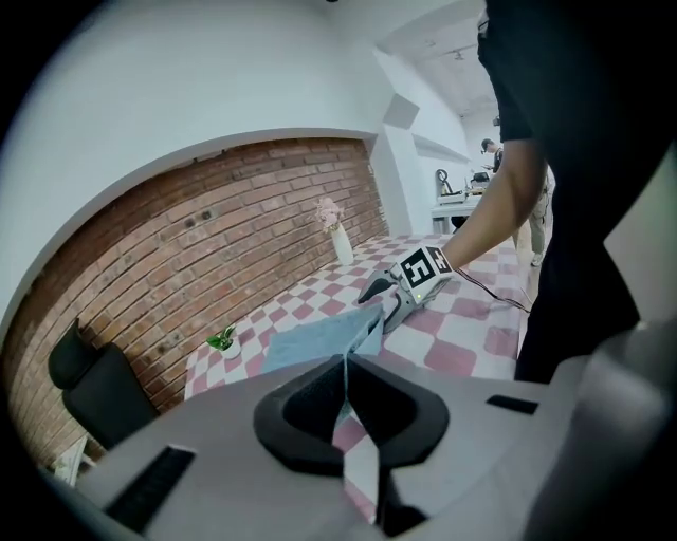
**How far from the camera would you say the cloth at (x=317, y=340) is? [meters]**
About 0.380 m.

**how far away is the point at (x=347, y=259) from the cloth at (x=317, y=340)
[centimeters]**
I'd say 45.6 cm.

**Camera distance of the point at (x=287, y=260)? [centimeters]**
The camera is 74.1 cm from the point at (x=287, y=260).

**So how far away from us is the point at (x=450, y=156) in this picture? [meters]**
Looks like 2.289 m.

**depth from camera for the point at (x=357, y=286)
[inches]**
22.2 in, roughly.

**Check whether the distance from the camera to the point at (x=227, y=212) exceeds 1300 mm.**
Nope.

